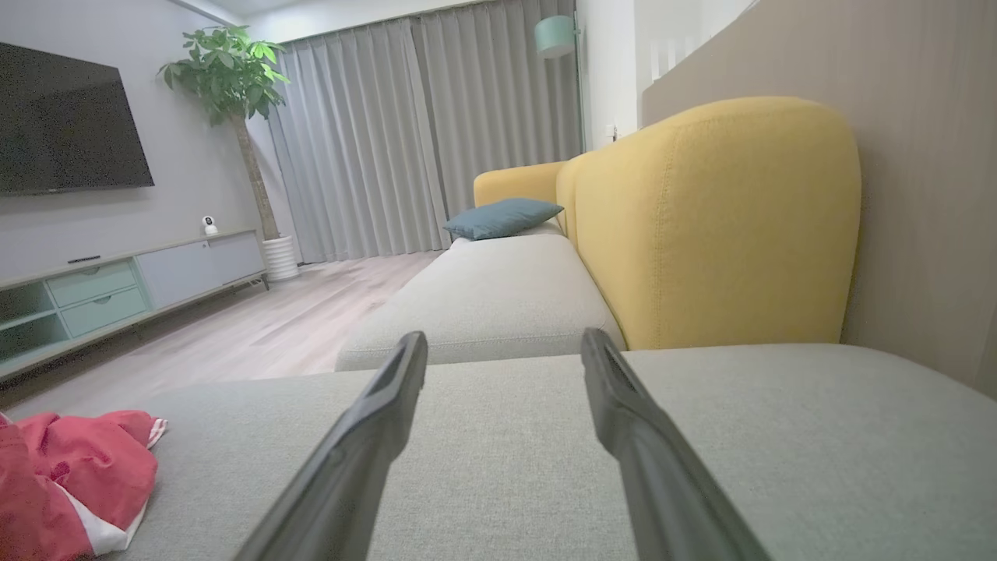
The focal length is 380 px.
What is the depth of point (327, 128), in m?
3.695
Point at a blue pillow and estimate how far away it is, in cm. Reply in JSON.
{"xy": [500, 219], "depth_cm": 176.8}
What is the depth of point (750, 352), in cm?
46.7
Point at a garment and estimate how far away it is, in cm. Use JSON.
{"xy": [78, 460], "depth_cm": 29.7}
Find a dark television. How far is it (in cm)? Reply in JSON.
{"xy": [91, 157], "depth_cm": 206.5}
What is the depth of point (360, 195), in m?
3.866
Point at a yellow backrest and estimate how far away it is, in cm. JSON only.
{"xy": [711, 203], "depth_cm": 52.7}
